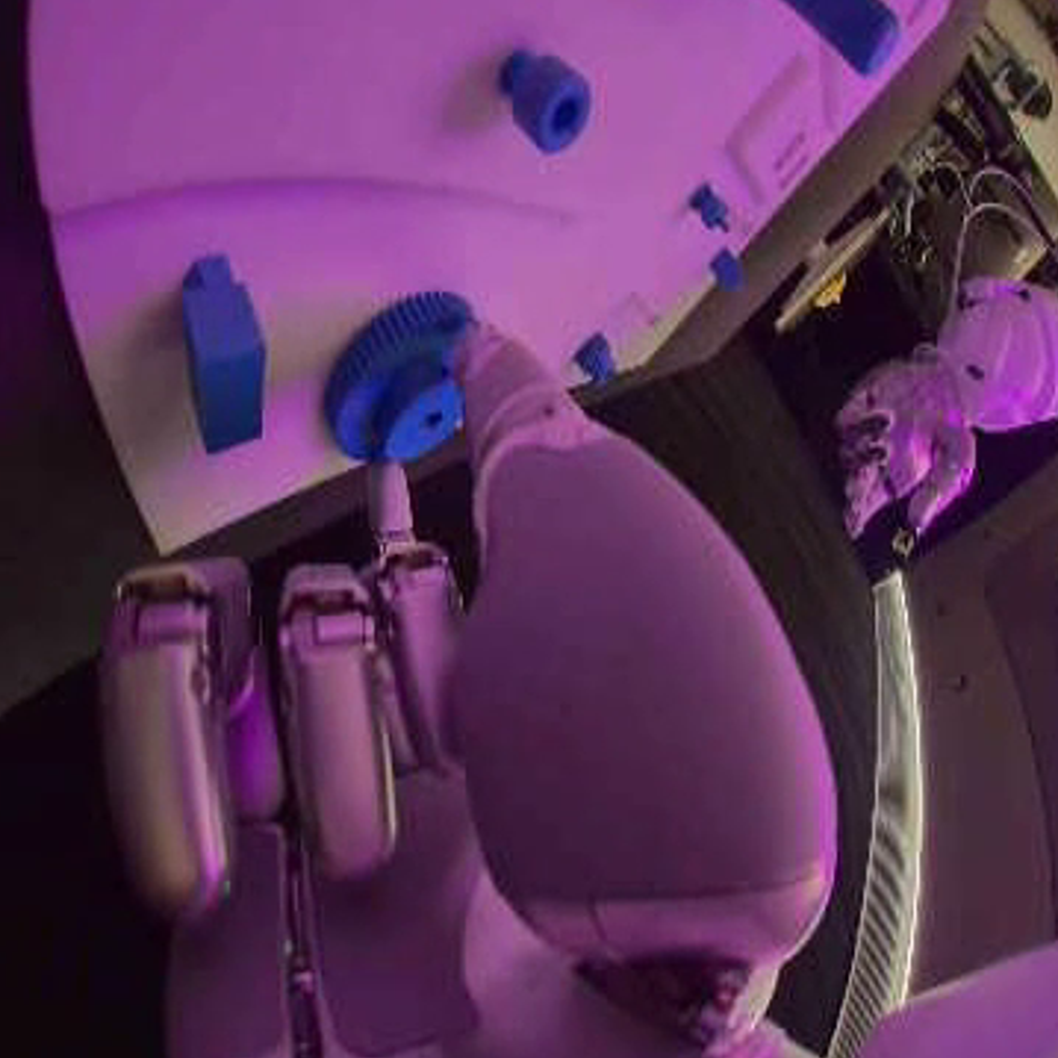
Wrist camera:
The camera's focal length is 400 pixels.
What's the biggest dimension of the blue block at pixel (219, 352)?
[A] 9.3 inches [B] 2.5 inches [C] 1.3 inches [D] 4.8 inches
C

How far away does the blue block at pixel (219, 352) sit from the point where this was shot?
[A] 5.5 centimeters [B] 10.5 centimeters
A

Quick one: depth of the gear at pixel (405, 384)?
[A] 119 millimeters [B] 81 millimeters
A

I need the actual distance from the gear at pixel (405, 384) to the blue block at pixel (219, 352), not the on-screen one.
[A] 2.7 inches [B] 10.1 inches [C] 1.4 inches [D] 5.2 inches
A

